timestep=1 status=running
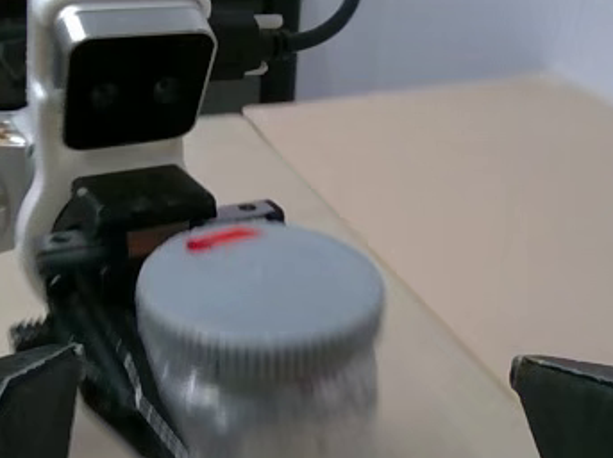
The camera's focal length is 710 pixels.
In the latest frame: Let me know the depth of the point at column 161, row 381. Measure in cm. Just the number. 13.5
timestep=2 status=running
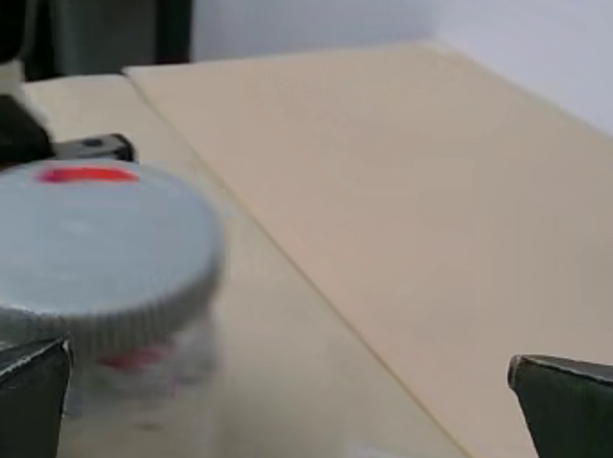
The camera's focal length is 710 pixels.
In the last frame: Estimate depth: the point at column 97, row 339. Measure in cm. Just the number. 10.8
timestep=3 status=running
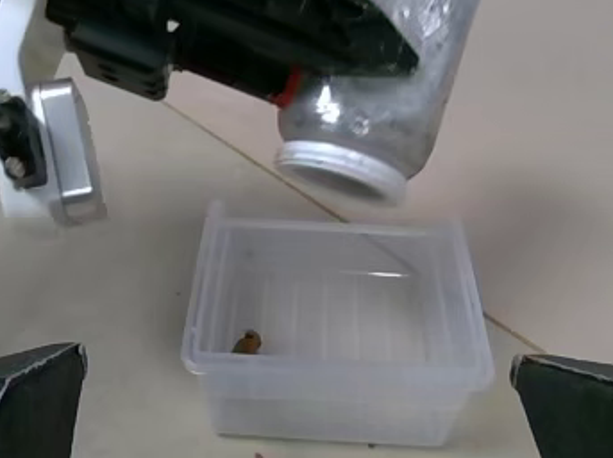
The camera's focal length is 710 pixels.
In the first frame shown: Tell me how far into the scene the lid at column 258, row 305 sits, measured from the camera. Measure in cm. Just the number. 13.1
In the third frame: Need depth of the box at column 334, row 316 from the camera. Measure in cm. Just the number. 30.5
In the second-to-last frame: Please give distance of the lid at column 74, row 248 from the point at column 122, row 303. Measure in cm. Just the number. 1.4
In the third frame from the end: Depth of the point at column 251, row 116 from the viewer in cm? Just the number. 73.7
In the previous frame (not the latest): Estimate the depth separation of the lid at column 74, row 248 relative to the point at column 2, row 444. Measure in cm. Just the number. 4.6
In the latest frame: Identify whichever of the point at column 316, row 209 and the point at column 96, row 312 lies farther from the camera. point at column 316, row 209
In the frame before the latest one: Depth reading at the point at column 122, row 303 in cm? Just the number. 10.9
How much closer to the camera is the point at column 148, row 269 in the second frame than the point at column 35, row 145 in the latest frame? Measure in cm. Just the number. 6.8
